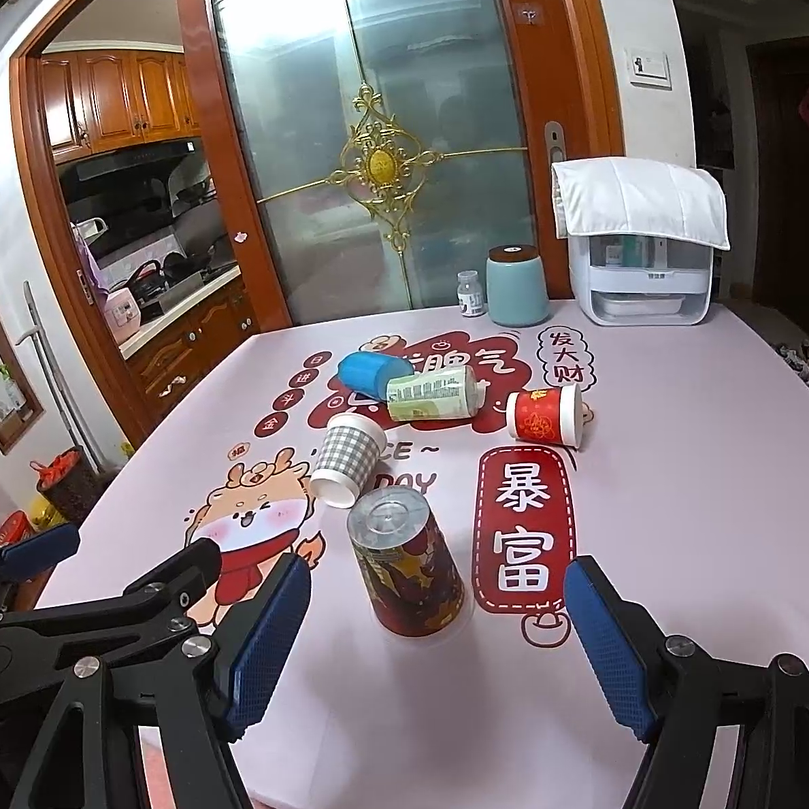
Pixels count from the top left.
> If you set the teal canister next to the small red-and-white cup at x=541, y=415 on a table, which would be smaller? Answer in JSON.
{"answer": "small red-and-white cup"}
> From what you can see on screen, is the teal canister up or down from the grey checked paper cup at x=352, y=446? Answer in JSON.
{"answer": "up"}
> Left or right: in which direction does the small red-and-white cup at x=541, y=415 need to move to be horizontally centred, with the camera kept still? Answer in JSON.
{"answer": "left"}
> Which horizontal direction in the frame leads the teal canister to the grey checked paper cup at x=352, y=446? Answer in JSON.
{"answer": "left"}
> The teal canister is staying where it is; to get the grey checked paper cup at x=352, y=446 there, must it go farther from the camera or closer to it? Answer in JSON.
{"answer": "farther"}
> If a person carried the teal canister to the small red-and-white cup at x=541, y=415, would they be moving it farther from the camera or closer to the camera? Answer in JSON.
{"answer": "closer"}
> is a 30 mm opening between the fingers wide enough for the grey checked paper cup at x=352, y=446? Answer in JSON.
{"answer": false}
